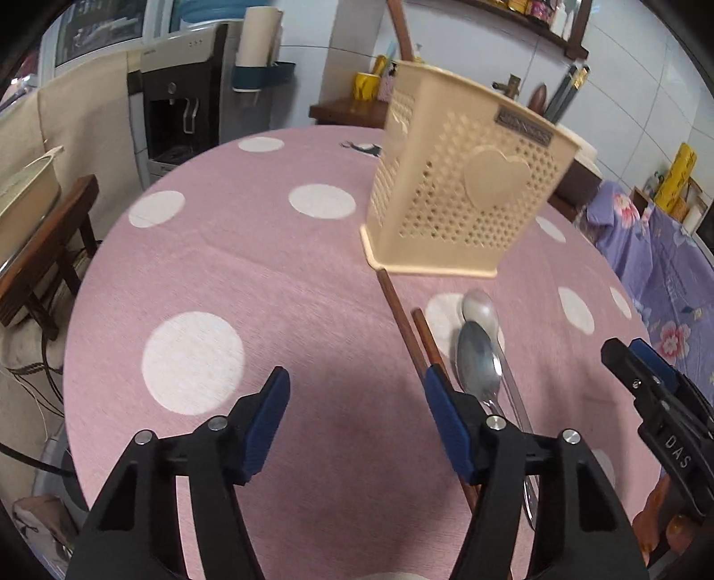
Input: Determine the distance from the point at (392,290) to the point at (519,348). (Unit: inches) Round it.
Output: 5 inches
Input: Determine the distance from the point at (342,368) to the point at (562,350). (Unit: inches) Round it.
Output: 8 inches
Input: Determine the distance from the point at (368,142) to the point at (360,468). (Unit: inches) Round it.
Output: 19 inches
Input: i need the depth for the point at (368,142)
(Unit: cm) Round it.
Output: 43 centimetres
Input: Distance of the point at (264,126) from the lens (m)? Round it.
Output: 0.71 metres
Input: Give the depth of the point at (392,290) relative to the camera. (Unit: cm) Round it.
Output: 20 centimetres
